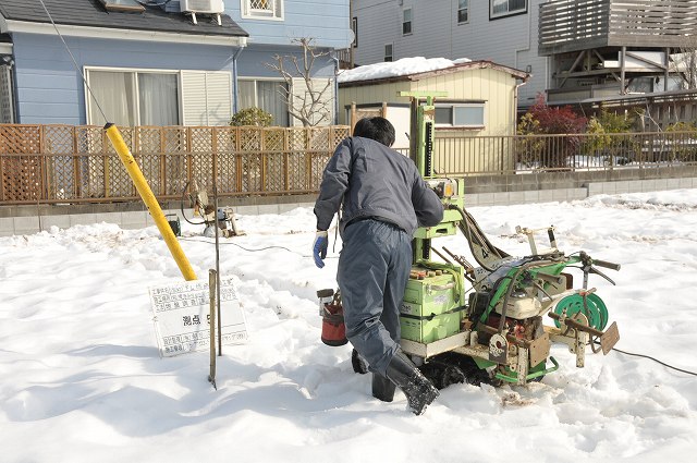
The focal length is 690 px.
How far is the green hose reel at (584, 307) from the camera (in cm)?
479.7
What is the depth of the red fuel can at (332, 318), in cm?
447.7
